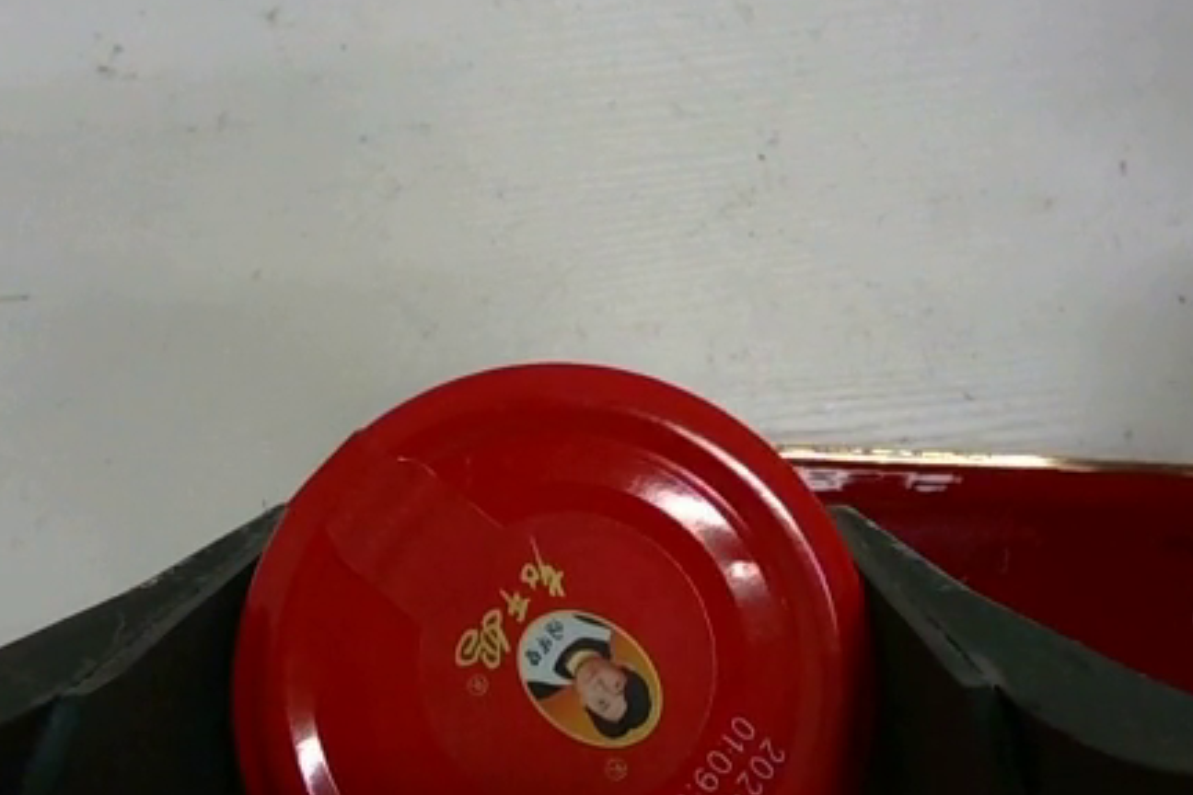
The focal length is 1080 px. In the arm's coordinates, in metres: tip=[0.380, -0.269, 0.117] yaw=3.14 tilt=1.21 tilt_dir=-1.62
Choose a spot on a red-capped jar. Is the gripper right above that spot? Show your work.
Red-capped jar: at (550, 658)
Where the gripper would land: (560, 532)
Offset right in the image: about -0.004 m
Offset up in the image: about -0.021 m
Image right, in the arm's axes = (cos(yaw), sin(yaw)) = (cos(3.14), sin(3.14)) = (-1.000, 0.002)
Image up, in the arm's axes = (-sin(yaw), cos(yaw)) = (-0.002, -1.000)
Move = offset right * image right + offset up * image up = -0.004 * (-1.000, 0.002) + (-0.021) * (-0.002, -1.000) = (0.004, 0.021) m
New position = tip + move = (0.380, -0.269) + (0.004, 0.021) = (0.384, -0.248) m
Distance to move = sqrt(0.004^2 + 0.021^2) = 0.021 m
Lined up (within 0.02 m)? 0.021 >= 0.02, so no
